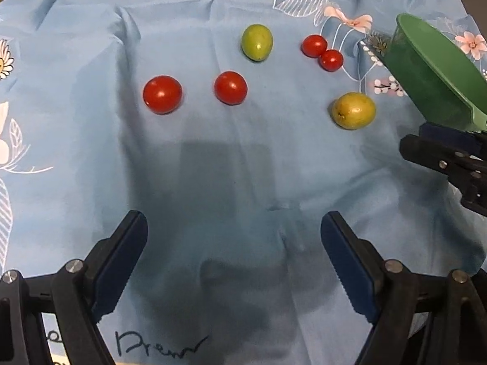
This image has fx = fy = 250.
Which side of the red tomato at pixel [161, 93] is the green bowl at pixel [448, 90] on in the image, left or right?
Answer: Right
Going from the red tomato at pixel [161, 93] to the yellow fruit at pixel [354, 110], what are the camera-frame left/right, up/down and forward/back distances?
Answer: 16.3 centimeters right, 0.8 centimeters down, 2.3 centimeters forward
Would the red tomato at pixel [161, 93] be narrow enough for fingers opened to 6 centimeters? True or false?
Answer: True
Going by the photo, to move the green fruit at pixel [258, 38] to where the red tomato at pixel [161, 93] is, would you go right or left?
Answer: Left
The yellow fruit at pixel [354, 110] won't move. To reach it, does the green fruit at pixel [258, 38] go up or down in the image?
Answer: Down
Which way must the green fruit at pixel [258, 38] move to reach the blue flowered cloth at pixel [42, 142], left or right?
Answer: Left
Going by the picture alone, is the blue flowered cloth at pixel [42, 142] up or down from the green fruit at pixel [258, 38]? One word.
Answer: Down
